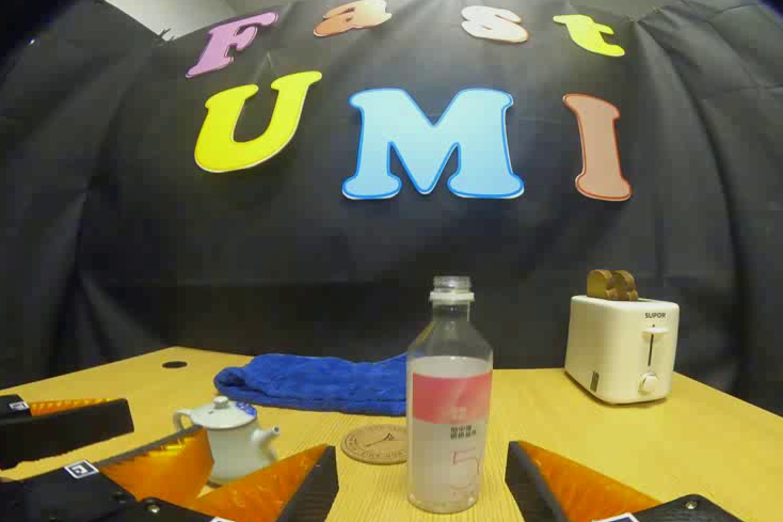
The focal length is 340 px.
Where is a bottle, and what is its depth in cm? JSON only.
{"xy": [449, 413], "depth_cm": 20.1}
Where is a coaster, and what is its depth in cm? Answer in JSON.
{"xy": [376, 442], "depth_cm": 33.4}
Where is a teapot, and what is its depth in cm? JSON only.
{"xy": [230, 437], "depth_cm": 22.2}
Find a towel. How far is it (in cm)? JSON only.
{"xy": [309, 382], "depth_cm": 46.8}
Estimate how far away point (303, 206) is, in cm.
65.9
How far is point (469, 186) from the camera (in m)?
0.63
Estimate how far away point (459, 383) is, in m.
0.20
